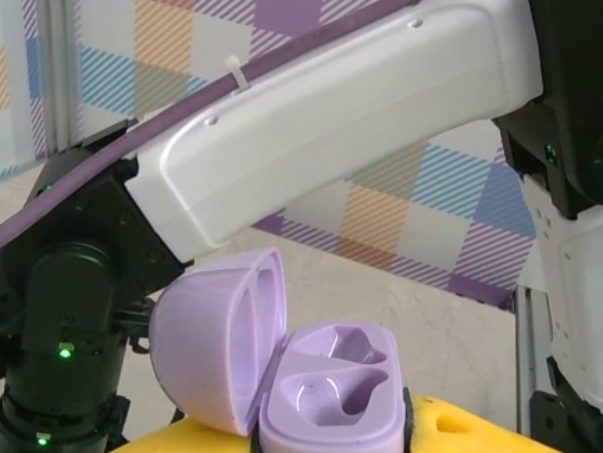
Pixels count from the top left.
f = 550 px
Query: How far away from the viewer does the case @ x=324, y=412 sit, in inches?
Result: 3.2
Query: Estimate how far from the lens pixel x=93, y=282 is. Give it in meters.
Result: 0.227
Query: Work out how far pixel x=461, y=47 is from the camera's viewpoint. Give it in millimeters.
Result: 218
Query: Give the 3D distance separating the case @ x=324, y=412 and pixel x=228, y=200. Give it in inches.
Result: 6.5
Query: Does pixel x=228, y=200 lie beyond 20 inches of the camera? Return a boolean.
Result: False
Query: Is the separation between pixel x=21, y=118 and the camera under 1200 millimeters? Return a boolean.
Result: True
